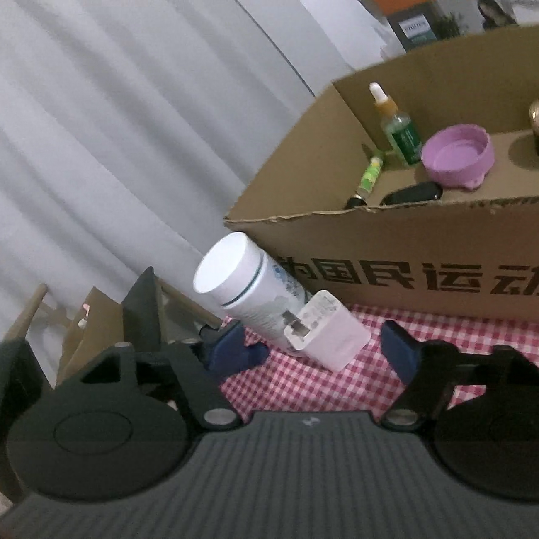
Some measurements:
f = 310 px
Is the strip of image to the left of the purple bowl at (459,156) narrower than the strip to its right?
no

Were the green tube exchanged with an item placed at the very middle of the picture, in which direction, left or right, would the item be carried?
right

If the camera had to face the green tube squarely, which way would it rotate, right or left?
right

